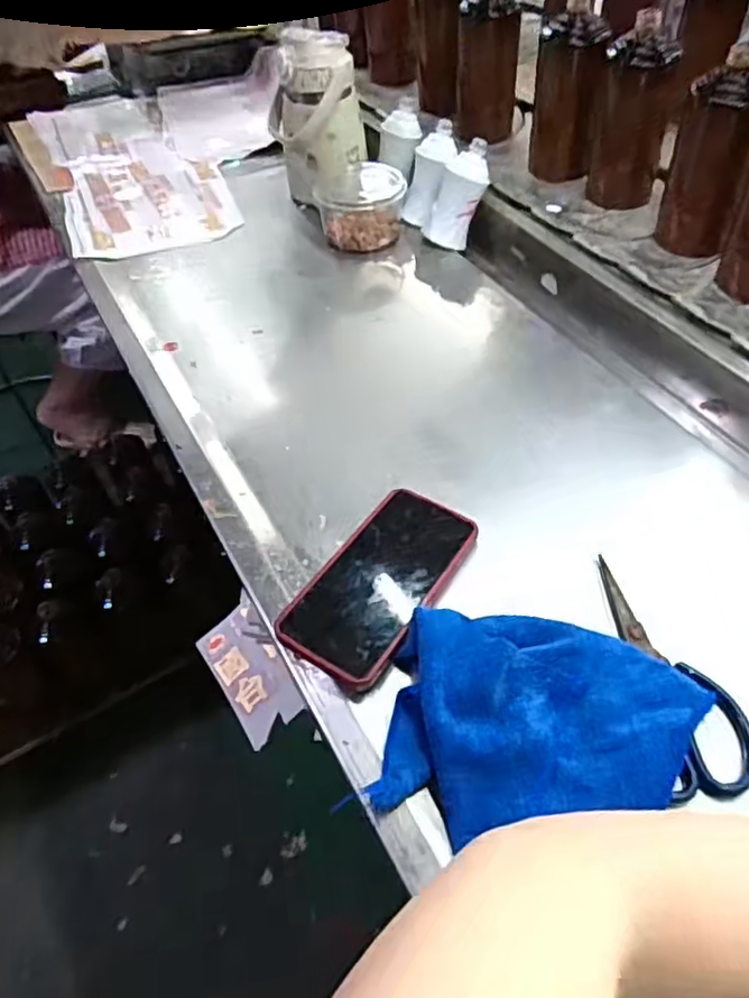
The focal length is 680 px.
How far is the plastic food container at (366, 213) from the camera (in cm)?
87.9
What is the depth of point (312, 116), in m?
0.832
